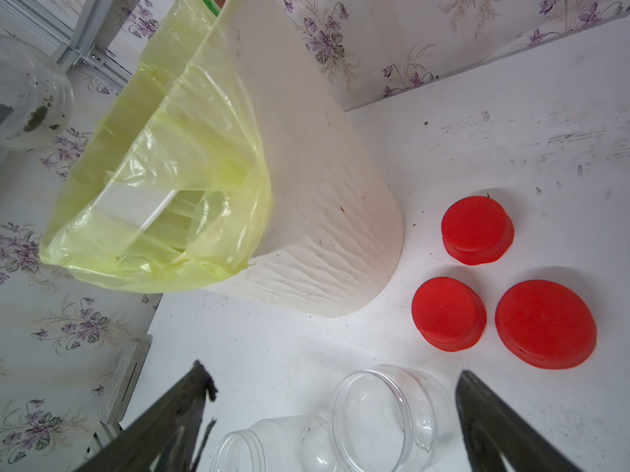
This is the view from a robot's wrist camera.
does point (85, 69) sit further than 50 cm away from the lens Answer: yes
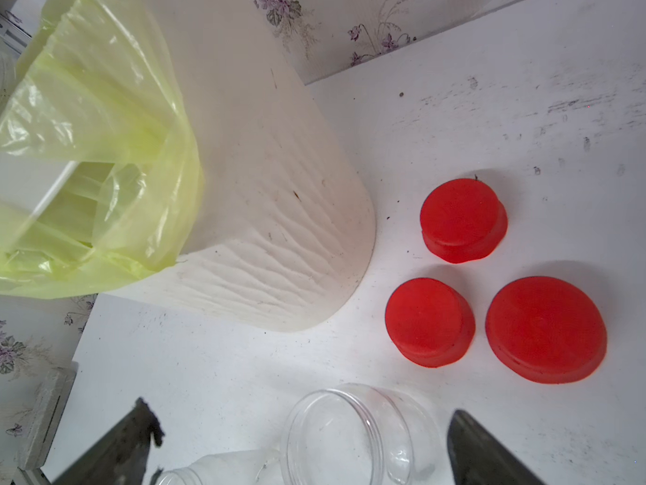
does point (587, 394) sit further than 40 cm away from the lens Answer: no
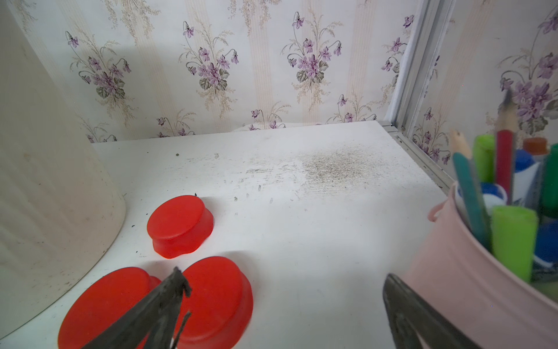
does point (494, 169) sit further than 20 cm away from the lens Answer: no
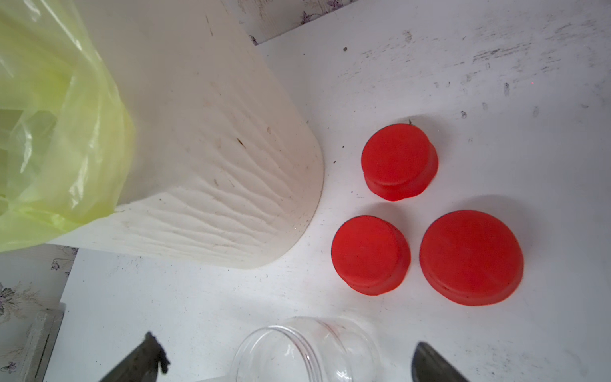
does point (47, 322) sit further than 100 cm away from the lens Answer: no
